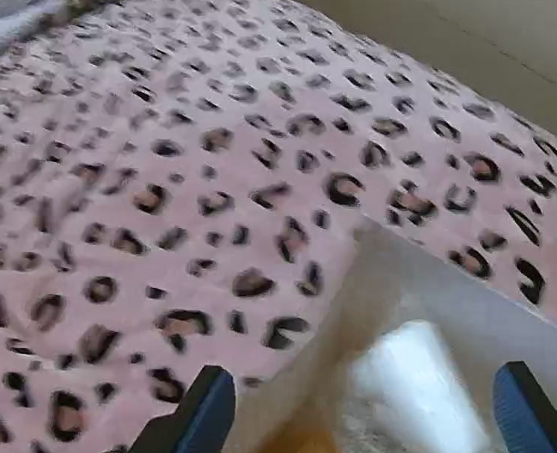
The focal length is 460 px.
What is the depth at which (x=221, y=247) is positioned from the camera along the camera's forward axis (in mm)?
373

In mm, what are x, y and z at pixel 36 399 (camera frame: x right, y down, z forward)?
(-186, 122, 292)

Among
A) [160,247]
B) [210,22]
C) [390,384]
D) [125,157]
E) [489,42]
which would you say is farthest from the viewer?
[489,42]

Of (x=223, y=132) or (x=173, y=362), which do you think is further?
(x=223, y=132)

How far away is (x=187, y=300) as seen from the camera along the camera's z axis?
1.122 feet

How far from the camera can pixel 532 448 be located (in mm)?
76

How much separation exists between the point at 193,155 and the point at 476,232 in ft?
0.919

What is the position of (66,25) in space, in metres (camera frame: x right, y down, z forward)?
(-0.413, -0.371, 0.740)

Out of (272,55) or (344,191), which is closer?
(344,191)

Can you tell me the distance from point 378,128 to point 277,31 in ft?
0.897

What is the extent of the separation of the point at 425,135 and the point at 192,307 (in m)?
0.287

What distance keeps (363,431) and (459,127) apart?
369 millimetres

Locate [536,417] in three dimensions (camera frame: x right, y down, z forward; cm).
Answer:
(5.2, 3.9, 7.7)

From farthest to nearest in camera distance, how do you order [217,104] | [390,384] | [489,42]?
[489,42], [217,104], [390,384]

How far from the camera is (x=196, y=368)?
30.5 cm

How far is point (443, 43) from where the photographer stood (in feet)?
3.627

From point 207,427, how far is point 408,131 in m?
0.418

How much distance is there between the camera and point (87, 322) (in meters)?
0.337

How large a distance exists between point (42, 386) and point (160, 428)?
0.889 feet

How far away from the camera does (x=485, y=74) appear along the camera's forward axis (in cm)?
104.3

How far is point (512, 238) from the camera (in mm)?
365

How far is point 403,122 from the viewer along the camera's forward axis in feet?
1.529

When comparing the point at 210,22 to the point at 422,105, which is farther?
the point at 210,22
